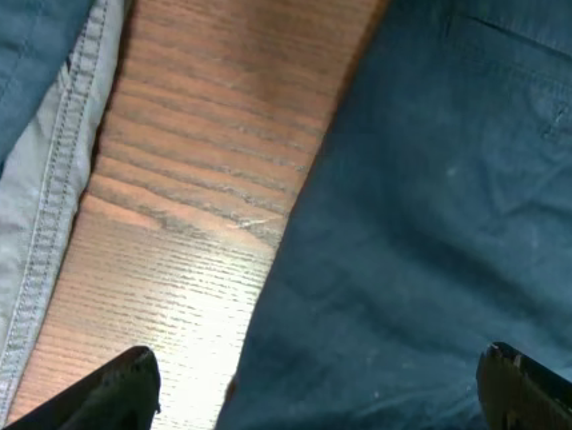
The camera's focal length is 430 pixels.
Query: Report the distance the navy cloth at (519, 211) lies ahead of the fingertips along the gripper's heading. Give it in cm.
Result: Something like 14.0 centimeters.
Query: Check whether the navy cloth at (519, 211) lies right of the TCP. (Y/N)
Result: Y
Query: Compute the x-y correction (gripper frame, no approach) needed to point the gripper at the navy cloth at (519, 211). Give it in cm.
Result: Move the gripper 10.8 centimeters right and 2.9 centimeters down.
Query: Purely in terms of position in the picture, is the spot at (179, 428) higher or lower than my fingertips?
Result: In the picture, the spot at (179, 428) appears lower than the fingertips.
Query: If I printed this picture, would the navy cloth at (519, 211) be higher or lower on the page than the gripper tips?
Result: In the picture, the navy cloth at (519, 211) appears higher than the gripper tips.
